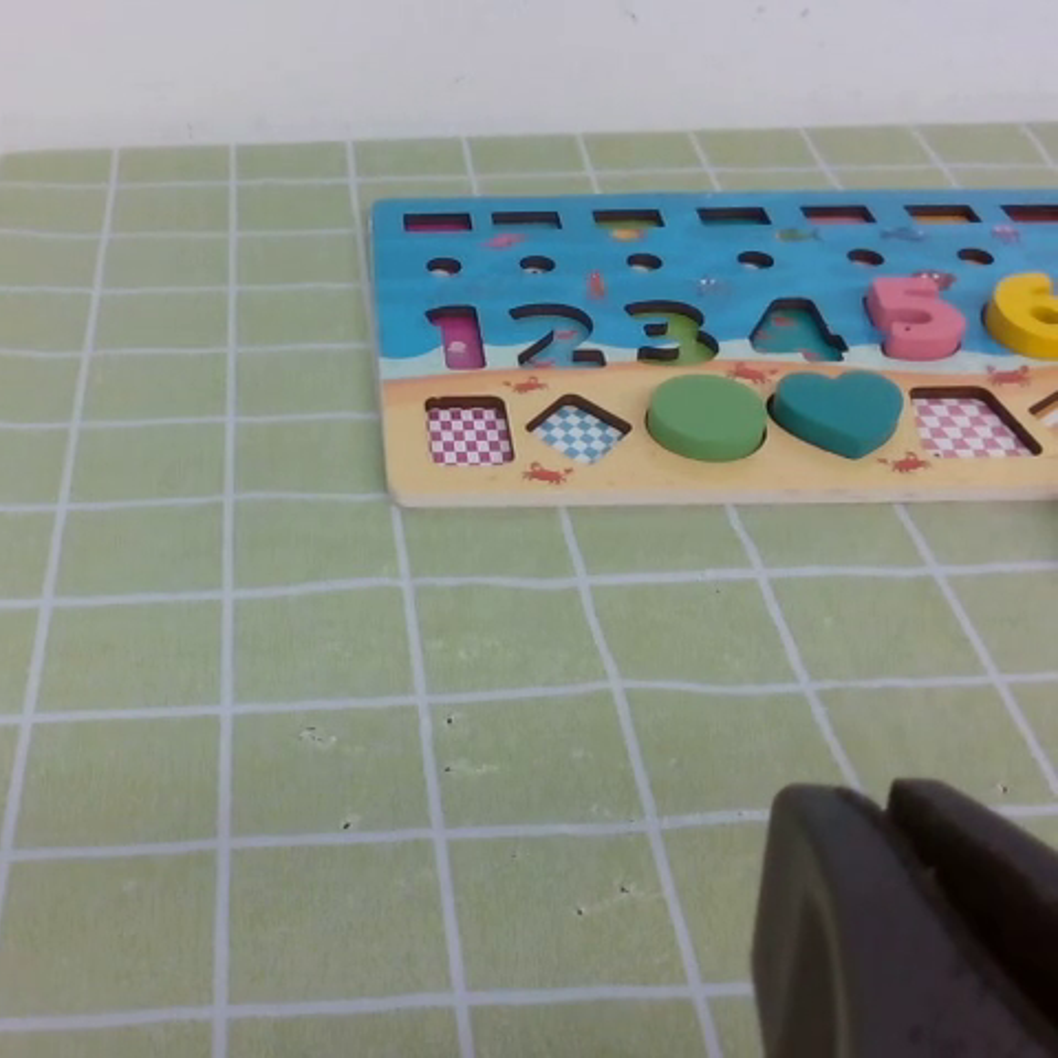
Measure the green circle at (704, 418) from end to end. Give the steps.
Physical size: about 3.3 cm
Endpoints: (646, 418), (765, 418)
Apparent size = 765 - 646 = 119 px
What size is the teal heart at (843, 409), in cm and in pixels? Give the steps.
Physical size: about 3.5 cm
Endpoints: (776, 387), (895, 427)
Apparent size = sqrt((895 - 776)^2 + (427 - 387)^2) = 126 px
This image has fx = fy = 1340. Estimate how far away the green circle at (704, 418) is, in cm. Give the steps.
Distance from the camera = focal length * physical size / apparent size = 1340 * 3.3 / 119 = 37.2 cm
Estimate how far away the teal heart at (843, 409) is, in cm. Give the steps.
Distance from the camera = focal length * physical size / apparent size = 1340 * 3.5 / 126 = 37.2 cm
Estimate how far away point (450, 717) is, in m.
0.311
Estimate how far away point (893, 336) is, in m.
0.419
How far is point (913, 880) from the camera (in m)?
0.094
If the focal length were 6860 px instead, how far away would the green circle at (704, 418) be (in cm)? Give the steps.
Distance from the camera = focal length * physical size / apparent size = 6860 * 3.3 / 119 = 190.2 cm
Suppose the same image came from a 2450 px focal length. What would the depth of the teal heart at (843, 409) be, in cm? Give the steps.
Distance from the camera = focal length * physical size / apparent size = 2450 * 3.5 / 126 = 68.1 cm
